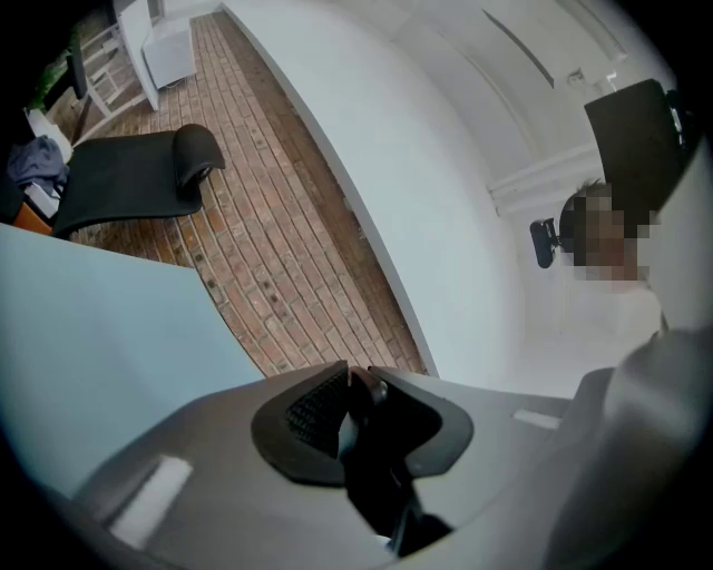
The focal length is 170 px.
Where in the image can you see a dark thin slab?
(637, 145)

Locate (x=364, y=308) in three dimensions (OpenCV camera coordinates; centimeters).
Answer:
(4.2, 12.4, 77.6)

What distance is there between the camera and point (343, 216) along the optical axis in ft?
2.417

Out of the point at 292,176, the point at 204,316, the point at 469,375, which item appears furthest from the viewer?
the point at 469,375

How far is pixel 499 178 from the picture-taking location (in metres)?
1.124

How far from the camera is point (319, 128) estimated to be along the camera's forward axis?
1.851ft

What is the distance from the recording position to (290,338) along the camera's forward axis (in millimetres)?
631

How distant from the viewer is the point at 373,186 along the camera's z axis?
2.117 ft

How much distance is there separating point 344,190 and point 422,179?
434 millimetres

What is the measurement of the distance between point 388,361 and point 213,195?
3.645 ft

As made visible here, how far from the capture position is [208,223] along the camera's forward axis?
1.653ft

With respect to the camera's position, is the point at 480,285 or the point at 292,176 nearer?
the point at 292,176

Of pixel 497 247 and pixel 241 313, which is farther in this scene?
pixel 497 247

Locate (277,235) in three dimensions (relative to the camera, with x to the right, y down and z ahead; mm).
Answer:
(-308, -187, 619)

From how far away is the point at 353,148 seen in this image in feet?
2.001

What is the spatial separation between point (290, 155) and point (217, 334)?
30.91 inches

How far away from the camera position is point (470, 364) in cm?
93.3

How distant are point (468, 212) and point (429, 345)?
0.891 m
